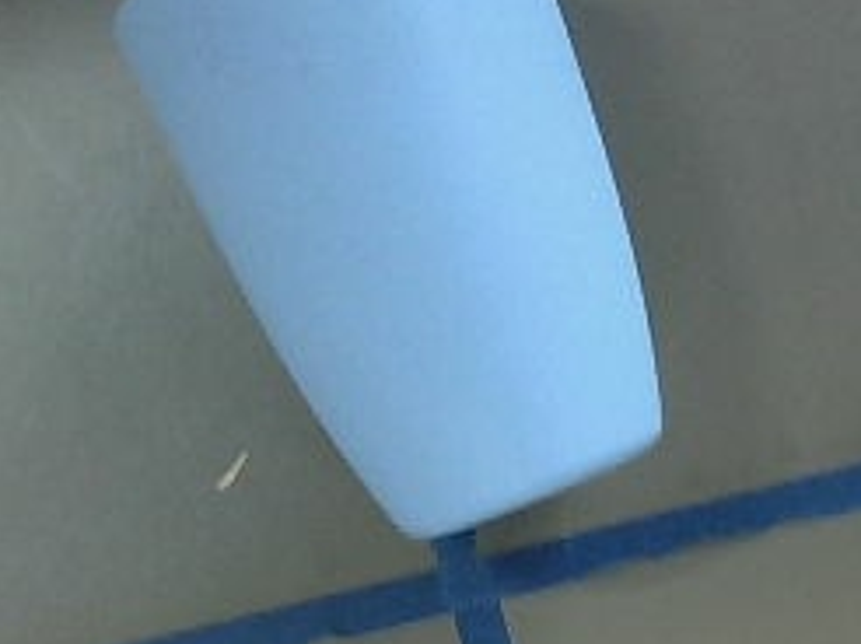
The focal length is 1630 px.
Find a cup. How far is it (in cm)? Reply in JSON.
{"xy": [404, 190], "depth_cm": 27.3}
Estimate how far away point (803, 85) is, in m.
0.349
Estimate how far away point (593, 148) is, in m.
0.294
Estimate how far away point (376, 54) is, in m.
0.268
